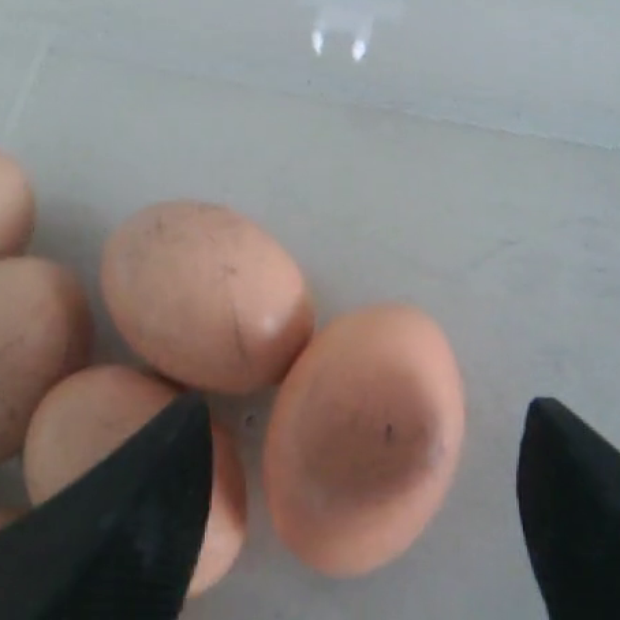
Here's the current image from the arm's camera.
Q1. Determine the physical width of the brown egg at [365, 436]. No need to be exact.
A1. 4 centimetres

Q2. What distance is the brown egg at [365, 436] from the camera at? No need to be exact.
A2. 13 centimetres

